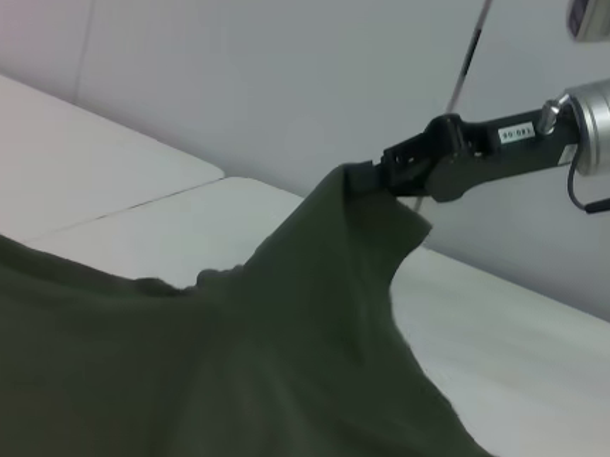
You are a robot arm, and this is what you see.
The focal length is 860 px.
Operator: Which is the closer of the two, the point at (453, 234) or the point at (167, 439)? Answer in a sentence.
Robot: Looking at the point at (453, 234) and the point at (167, 439), the camera sits closer to the point at (167, 439).
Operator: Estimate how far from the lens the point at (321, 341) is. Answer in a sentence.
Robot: The point at (321, 341) appears at a camera distance of 20.3 inches.
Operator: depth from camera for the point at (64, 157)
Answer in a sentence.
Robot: The distance from the camera to the point at (64, 157) is 29.8 inches.
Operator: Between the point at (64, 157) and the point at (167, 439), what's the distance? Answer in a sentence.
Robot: The 3D distance between the point at (64, 157) and the point at (167, 439) comes to 16.1 inches.
